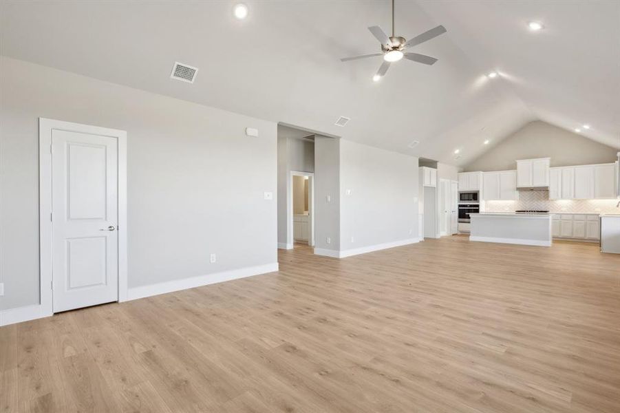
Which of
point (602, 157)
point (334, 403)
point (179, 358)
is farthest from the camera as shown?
point (602, 157)

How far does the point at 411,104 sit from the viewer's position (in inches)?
255

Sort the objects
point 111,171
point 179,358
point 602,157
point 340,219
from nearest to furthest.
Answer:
point 179,358
point 111,171
point 340,219
point 602,157

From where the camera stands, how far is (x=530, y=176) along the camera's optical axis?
10.7 m

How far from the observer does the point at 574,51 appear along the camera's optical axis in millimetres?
3535

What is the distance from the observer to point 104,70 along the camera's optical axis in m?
3.52

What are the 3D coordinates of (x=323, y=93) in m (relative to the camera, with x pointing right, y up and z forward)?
(0.23, 1.96, 5.21)

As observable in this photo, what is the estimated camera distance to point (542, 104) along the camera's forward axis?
7.62m

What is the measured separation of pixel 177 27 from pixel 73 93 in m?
1.46

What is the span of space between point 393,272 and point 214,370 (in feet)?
12.8

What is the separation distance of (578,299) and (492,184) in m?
8.85

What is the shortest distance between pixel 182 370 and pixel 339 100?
486cm

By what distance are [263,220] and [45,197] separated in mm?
2967

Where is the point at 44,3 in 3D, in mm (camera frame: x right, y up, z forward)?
(-2417, 1851, 2717)

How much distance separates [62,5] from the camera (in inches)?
109

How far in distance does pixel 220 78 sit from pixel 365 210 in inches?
186

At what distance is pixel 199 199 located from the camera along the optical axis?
4.51 meters

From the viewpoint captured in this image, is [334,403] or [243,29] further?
[243,29]

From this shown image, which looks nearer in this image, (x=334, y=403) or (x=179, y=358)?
(x=334, y=403)

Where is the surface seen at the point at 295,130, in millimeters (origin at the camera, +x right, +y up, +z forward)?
(-365, 1919, 7535)

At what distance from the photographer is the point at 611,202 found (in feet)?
31.3

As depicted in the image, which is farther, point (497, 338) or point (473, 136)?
point (473, 136)

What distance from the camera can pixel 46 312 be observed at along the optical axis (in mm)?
3291
